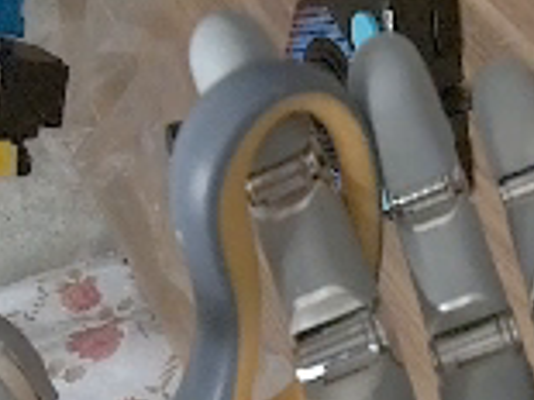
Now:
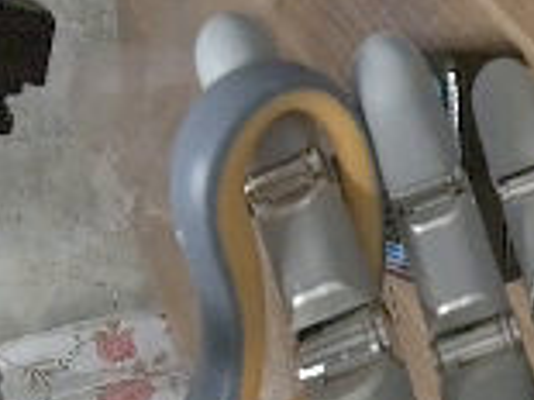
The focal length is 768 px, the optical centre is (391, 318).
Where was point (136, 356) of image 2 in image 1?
[101, 304]
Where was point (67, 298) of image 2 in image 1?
[25, 250]
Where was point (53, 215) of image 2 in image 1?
hidden
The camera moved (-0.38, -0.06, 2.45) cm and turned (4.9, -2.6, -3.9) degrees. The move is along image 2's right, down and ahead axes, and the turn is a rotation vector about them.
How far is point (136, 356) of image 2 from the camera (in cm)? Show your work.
Match in image 1: (101, 304)
Lens distortion: small
Without the rotation = (101, 304) rotated by (-4.9, 2.6, 3.9) degrees = (139, 351)
Shift in y = 351 - 356 = -5 px, too small to triangulate
Depth: about 98.6 cm
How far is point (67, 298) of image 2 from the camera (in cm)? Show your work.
Match in image 1: (25, 250)
Lens distortion: small, but non-square pixels can throw off triangulation
Depth: about 109.9 cm
